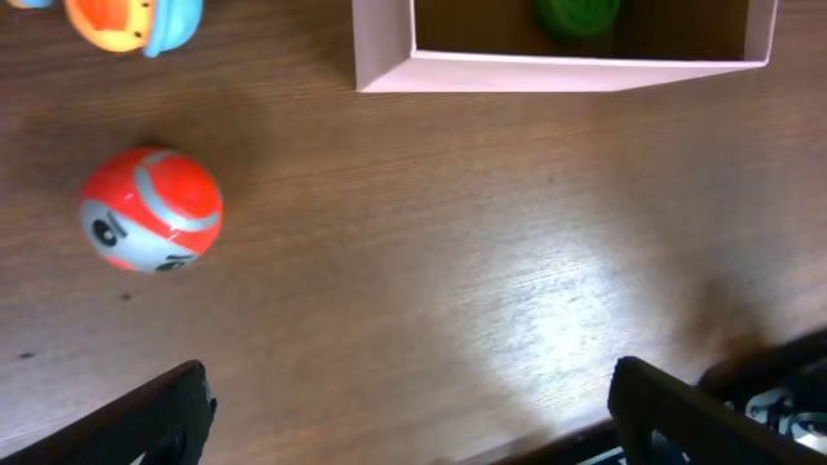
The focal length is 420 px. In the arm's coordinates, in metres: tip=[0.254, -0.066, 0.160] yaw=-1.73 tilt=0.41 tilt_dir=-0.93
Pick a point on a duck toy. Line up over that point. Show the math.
Duck toy: pixel (124, 25)
Spot straight below the gripper: (331, 242)
Error right in the image ≈ -0.090 m
Error up in the image ≈ 0.106 m
Image right, in the arm's axes = (cos(yaw), sin(yaw)) = (cos(-1.73), sin(-1.73)) = (-0.159, -0.987)
Image up, in the arm's axes = (-sin(yaw), cos(yaw)) = (0.987, -0.159)
Move = error right · image right + error up · image up = -0.090 · (-0.159, -0.987) + 0.106 · (0.987, -0.159) = (0.119, 0.072) m
Target = tip + move = (0.254, -0.066) + (0.119, 0.072) = (0.373, 0.006) m
Distance to move = √(0.119² + 0.072²) = 0.139 m
Lined up already (within 0.02 m)? 0.139 ≥ 0.02, so no
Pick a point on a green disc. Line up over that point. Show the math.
Green disc: pixel (575, 20)
Spot straight below the gripper: (331, 242)
Error right in the image ≈ 0.145 m
Error up in the image ≈ 0.137 m
Image right, in the arm's axes = (cos(yaw), sin(yaw)) = (cos(-1.73), sin(-1.73)) = (-0.159, -0.987)
Image up, in the arm's axes = (-sin(yaw), cos(yaw)) = (0.987, -0.159)
Move = error right · image right + error up · image up = 0.145 · (-0.159, -0.987) + 0.137 · (0.987, -0.159) = (0.112, -0.165) m
Target = tip + move = (0.254, -0.066) + (0.112, -0.165) = (0.366, -0.231) m
Distance to move = √(0.112² + (-0.165)²) = 0.199 m
Lined up already (within 0.02 m)? 0.199 ≥ 0.02, so no
